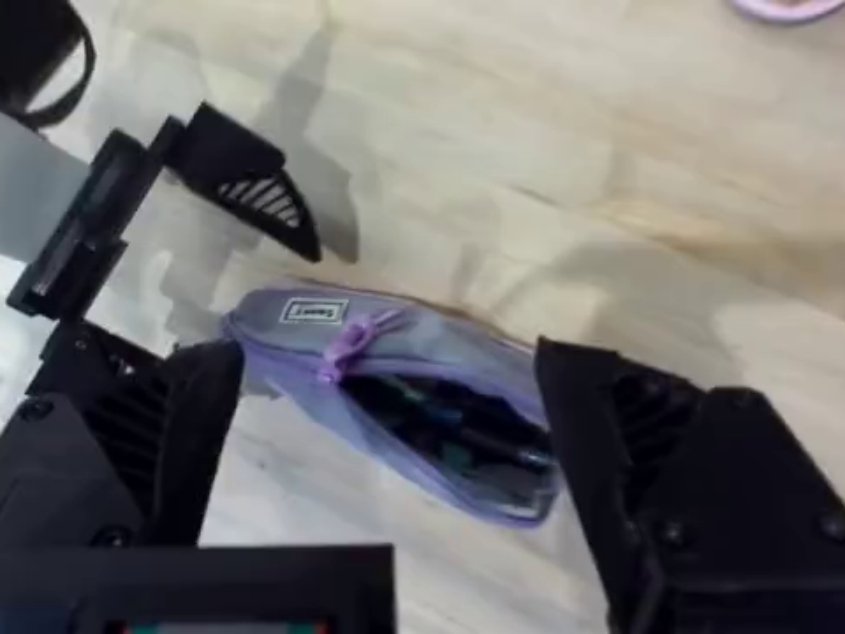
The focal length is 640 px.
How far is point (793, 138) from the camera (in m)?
0.365
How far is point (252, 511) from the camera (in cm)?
45.6
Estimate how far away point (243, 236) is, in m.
0.452
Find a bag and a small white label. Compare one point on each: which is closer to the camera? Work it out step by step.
Bag: at (389, 368), depth ~ 32.9 cm
Small white label: at (308, 309), depth ~ 38.5 cm
Comparison: 32.9 < 38.5
Closer: bag
